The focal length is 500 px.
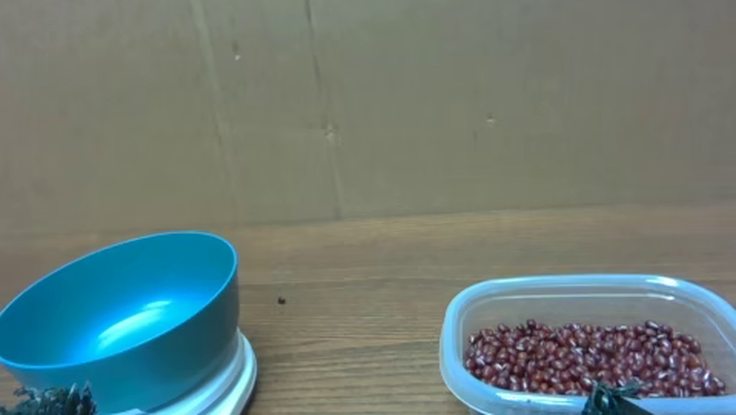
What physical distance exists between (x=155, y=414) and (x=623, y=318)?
304 mm

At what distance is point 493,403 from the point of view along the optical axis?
0.24 meters

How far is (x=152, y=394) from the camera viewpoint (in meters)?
0.29

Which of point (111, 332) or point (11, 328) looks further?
point (111, 332)

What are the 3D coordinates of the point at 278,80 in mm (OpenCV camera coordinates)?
(-107, -152, 600)

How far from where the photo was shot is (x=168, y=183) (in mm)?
679

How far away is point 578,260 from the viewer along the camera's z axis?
487 millimetres

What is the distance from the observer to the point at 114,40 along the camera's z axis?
61.5 centimetres

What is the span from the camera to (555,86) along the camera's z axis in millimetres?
552

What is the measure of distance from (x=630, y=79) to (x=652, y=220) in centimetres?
15.0

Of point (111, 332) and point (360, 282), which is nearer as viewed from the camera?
point (111, 332)

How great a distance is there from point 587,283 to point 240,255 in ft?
1.31

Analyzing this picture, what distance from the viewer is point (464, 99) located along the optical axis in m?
0.57

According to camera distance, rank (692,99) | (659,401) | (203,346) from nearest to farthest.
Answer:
1. (659,401)
2. (203,346)
3. (692,99)

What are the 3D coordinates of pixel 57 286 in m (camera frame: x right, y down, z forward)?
(-0.241, 0.061, 0.369)

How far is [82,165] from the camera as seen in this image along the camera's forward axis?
2.269 ft

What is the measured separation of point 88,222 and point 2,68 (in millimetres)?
236

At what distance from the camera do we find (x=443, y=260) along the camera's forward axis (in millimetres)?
520

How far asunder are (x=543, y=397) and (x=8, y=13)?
75.1 centimetres

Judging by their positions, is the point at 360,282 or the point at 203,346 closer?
the point at 203,346

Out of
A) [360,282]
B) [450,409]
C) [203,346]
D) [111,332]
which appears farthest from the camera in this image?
[360,282]

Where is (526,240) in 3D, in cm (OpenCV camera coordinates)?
(16.7, 3.5, 53.6)

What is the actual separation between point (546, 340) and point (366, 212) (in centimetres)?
35.6
